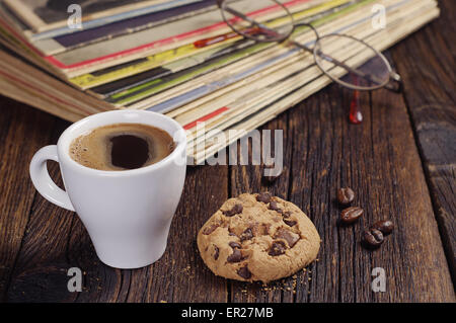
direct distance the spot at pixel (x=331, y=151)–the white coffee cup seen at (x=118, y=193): 18.0cm
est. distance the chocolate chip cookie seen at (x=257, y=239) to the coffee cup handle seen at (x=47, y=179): 11.2cm
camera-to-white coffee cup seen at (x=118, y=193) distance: 40.3cm
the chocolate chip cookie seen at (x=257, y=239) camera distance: 43.8cm
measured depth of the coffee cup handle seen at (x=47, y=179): 44.3cm
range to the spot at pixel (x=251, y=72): 58.1cm
